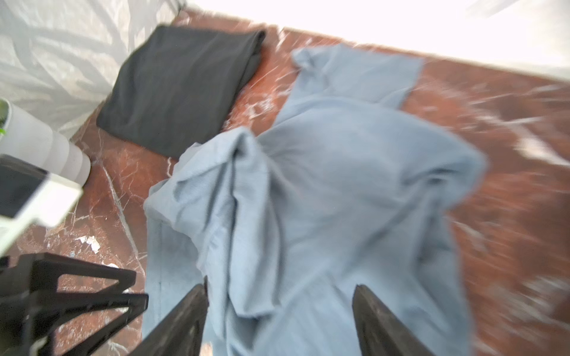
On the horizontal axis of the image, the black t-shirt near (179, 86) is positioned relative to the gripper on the left.
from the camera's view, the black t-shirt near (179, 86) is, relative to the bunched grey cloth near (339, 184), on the left.
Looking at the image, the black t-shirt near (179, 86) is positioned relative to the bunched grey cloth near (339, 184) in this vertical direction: up.
